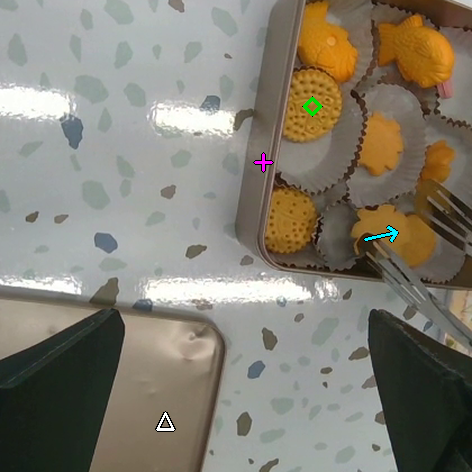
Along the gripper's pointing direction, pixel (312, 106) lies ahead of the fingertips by 18 cm.
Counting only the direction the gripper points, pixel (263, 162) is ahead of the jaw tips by 14 cm.
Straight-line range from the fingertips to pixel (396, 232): 19 cm.
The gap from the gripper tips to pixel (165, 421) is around 21 cm.
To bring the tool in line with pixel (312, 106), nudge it right.
